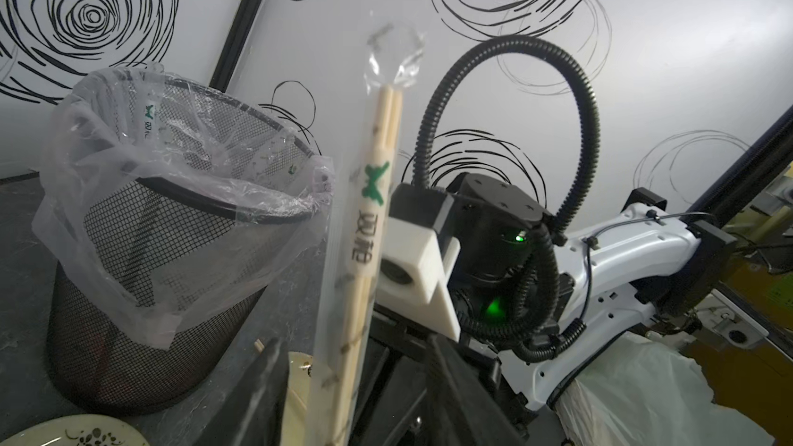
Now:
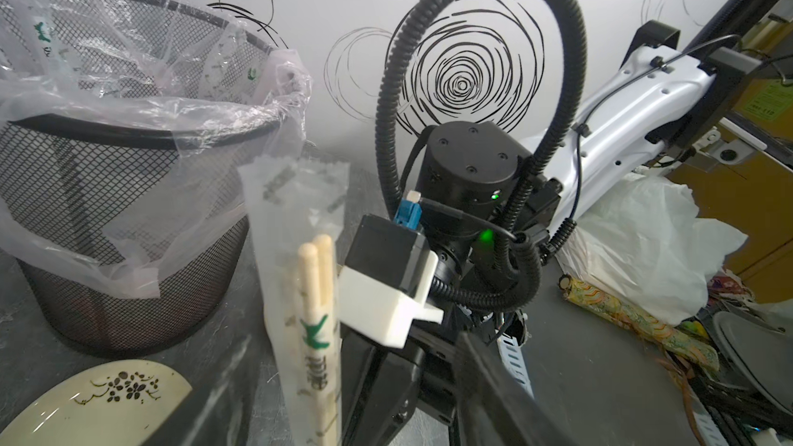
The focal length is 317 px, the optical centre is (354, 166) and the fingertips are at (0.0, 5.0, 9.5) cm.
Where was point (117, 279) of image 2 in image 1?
[146, 319]
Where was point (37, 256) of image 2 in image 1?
[90, 283]
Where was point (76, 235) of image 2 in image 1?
[126, 273]
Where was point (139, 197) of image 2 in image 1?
[189, 252]
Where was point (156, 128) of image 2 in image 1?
[225, 201]
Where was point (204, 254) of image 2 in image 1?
[216, 318]
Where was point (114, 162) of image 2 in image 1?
[184, 220]
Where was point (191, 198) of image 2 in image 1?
[227, 262]
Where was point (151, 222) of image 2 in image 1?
[189, 275]
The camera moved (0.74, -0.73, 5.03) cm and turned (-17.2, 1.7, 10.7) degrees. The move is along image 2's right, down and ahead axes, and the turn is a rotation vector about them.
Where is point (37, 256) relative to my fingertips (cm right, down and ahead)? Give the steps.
In image 1: (90, 283)
Lens distortion: small
Corrected for the turn = (90, 283) rotated by (17.2, -1.7, -10.7) degrees = (113, 229)
Parallax in x = 113 − 37 = 76 px
Pixels from centre = 113 − 354 = -241 px
Depth = (focal length × move right − pixels from centre × move ahead) ÷ parallax = (317 × 0.74 − (-241) × 5.03) ÷ 76 = (234.58 − (-1212.23)) ÷ 76 = 1446.81 ÷ 76 = 19.0 cm
Right of the camera ≈ -19.1 cm
Down from the camera ≈ 5.0 cm
From the fingertips = (right, down, depth) − fingertips = (-19.1, 5.0, 19.0) − (0.0, 5.0, 9.5) = (-19.1, 0.0, 9.5) cm
Between the fingers? no
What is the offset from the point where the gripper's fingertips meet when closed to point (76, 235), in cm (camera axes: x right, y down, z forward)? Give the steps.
In image 1: (126, 273)
Lens distortion: small
Corrected for the turn = (126, 273) rotated by (17.2, -1.7, -10.7) degrees = (143, 214)
Parallax in x = 143 − 76 = 67 px
Pixels from centre = 143 − 354 = -211 px
Depth = (focal length × move right − pixels from centre × move ahead) ÷ parallax = (317 × 0.74 − (-211) × 5.03) ÷ 67 = (234.58 − (-1061.33)) ÷ 67 = 1295.91 ÷ 67 = 19.3 cm
Right of the camera ≈ -17.0 cm
Down from the camera ≈ 4.0 cm
From the fingertips = (right, down, depth) − fingertips = (-17.0, 4.0, 19.3) − (0.0, 5.0, 9.5) = (-17.0, -1.0, 9.8) cm
Between the fingers? no
